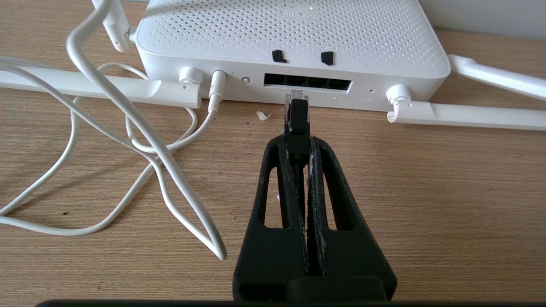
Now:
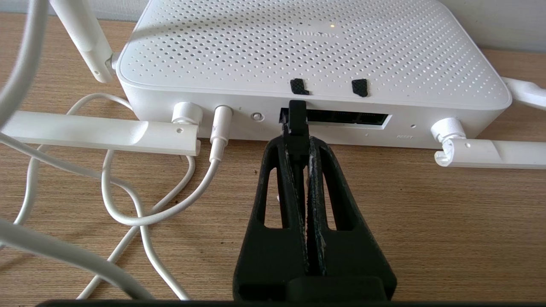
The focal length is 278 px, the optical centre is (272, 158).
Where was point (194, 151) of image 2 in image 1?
[196, 104]
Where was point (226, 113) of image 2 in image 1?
[221, 76]
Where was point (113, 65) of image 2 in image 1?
[131, 37]
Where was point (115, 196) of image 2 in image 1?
[134, 140]
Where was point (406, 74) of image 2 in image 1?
[367, 49]
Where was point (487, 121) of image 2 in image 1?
[432, 88]
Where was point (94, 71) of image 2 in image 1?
[114, 42]
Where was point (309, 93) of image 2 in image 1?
[287, 61]
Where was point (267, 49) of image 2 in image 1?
[255, 26]
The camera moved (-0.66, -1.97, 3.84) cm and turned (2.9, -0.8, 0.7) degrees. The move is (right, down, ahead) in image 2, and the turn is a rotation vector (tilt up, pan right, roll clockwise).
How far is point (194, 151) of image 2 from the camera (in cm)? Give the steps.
Same point in image 1: (196, 104)
Lens distortion: small
Without the rotation = (196, 104) rotated by (-2.9, 0.8, -0.7) degrees = (200, 120)
Parallax in y = 120 - 151 = -31 px
Pixels from centre = 120 - 158 = -38 px
Depth = (focal length * move down - pixels from centre * move ahead) / parallax = (278 * (-1.97) - (-38) * 3.84) / (-31) = (-547.66 - (-145.92)) / (-31) = -401.74 / (-31) = 13.0 cm
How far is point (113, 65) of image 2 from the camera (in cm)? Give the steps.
Same point in image 1: (131, 37)
Lens distortion: small
Without the rotation = (131, 37) rotated by (-2.9, 0.8, -0.7) degrees = (137, 56)
Parallax in x = 137 - 113 = 24 px
Pixels from centre = 137 - 272 = -135 px
Depth = (focal length * move right - pixels from centre * move ahead) / parallax = (278 * (-0.66) - (-135) * 3.84) / 24 = (-183.48 - (-518.4)) / 24 = 334.92 / 24 = 14.0 cm
